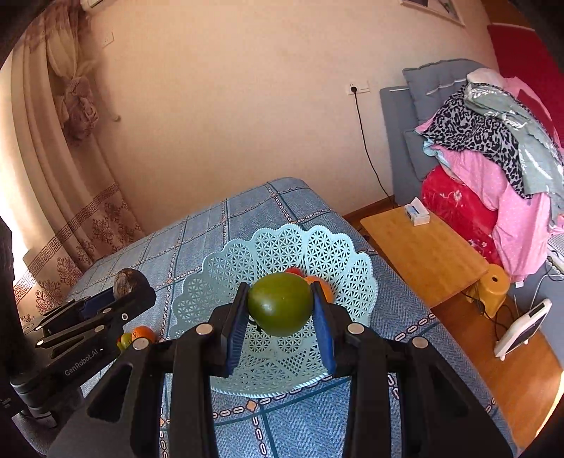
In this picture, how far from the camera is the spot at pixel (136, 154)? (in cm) Its depth is about 97.8 cm.
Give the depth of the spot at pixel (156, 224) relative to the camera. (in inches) Close to 47.8 in.
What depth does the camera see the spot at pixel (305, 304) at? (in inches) Its depth is about 4.0 in.
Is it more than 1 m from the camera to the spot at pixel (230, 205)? no
